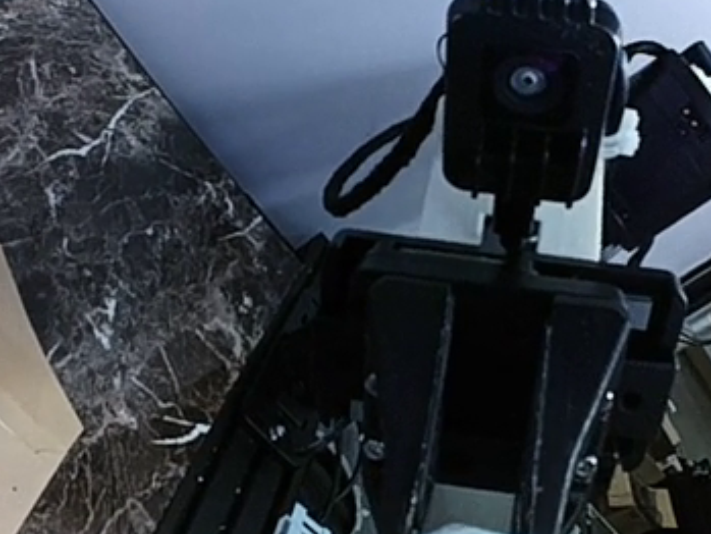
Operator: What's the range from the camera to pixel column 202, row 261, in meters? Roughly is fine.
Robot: about 0.59 m
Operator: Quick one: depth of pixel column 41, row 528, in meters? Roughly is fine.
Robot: about 0.34 m
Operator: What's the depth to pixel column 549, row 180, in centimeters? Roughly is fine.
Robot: about 16 cm
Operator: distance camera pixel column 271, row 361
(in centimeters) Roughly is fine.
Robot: about 58 cm
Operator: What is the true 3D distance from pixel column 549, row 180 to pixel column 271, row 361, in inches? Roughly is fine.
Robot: about 17 in
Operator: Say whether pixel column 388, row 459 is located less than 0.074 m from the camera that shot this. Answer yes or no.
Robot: no
